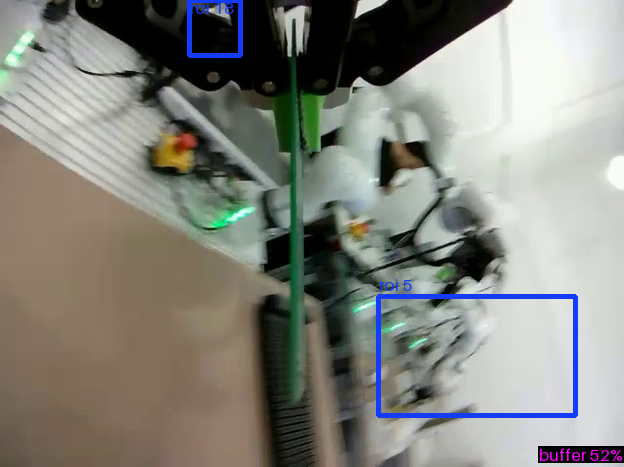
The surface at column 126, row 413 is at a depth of 330 mm.
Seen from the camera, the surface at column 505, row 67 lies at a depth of 2610 mm.
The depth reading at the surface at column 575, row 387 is 3223 mm.
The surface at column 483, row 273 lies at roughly 706 mm from the camera.
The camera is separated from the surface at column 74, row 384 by 285 mm.
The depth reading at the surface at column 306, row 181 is 860 mm.
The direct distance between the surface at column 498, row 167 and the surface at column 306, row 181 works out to 4104 mm.
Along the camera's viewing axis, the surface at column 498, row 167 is 4087 mm out.
